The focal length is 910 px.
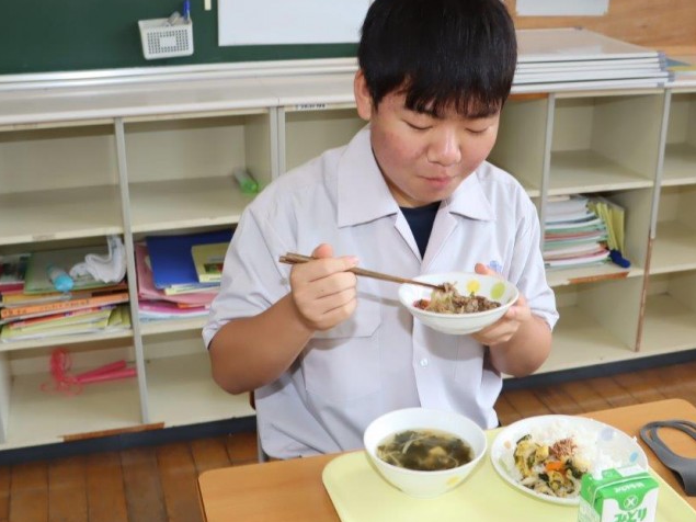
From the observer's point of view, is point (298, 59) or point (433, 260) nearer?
point (433, 260)

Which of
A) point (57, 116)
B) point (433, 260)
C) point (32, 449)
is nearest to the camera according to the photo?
point (433, 260)

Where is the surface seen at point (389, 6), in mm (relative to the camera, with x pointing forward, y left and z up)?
(1219, -56, 344)

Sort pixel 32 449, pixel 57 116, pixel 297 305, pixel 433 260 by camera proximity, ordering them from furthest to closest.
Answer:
pixel 32 449 > pixel 57 116 > pixel 433 260 > pixel 297 305

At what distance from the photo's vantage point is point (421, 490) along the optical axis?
1105mm

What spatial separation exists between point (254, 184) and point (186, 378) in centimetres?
67

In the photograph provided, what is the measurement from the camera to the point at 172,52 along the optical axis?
2.58 m

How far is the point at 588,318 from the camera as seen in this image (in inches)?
130

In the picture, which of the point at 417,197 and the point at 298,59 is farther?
the point at 298,59

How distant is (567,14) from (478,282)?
6.59 ft

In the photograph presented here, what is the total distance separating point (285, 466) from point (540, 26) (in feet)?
7.15

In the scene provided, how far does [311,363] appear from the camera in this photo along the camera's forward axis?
1432 millimetres

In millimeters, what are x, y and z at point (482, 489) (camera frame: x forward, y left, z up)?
(1151, -171, -289)

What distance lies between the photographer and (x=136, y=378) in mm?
2914

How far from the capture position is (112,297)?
8.36 feet

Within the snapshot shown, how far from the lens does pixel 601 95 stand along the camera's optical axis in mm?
2866

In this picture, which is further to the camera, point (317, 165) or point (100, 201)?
point (100, 201)

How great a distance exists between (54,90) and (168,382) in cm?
94

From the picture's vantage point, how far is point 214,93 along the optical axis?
2.48m

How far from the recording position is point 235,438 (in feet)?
9.16

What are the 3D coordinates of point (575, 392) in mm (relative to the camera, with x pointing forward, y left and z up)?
(3074, -776, -446)

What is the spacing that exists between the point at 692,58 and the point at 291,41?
1.43 metres

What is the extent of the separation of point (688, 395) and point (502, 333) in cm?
206
